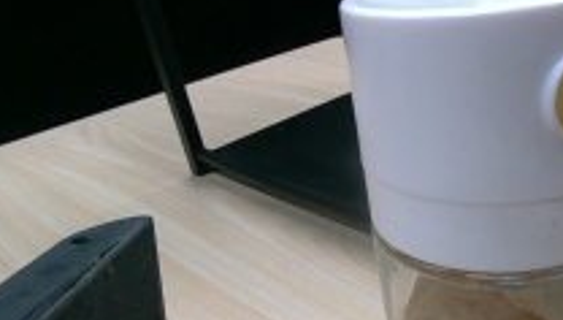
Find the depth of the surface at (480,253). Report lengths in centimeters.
Roughly 10.9 cm
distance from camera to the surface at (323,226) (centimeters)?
Roughly 32.2 cm
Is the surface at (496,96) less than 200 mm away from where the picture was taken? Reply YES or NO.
YES
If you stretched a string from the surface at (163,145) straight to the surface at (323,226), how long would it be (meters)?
Roughly 0.212 m
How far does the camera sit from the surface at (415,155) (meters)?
Roughly 0.108 m
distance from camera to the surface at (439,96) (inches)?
Roughly 3.9 in
